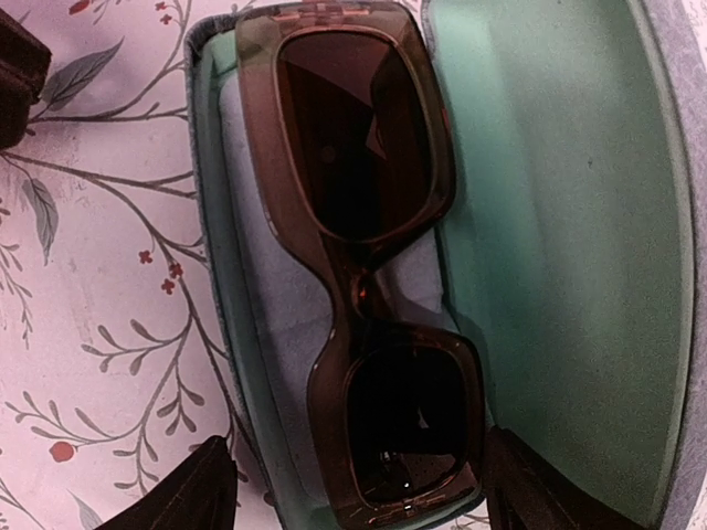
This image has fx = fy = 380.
<question>How far away does pixel <358, 265> sit from the point where this was shot? [centimetres] Round it. Write numbers in words.</question>
<answer>Eight centimetres</answer>
<question>I'd like the distance from the camera to pixel <365, 326>. [centimetres] Round it. Write numbers in words.</question>
<answer>Eight centimetres</answer>
<question>What is the distance between the camera and pixel <289, 483>? [centimetres] Round it. Write numbers in words.</question>
<answer>Ten centimetres</answer>
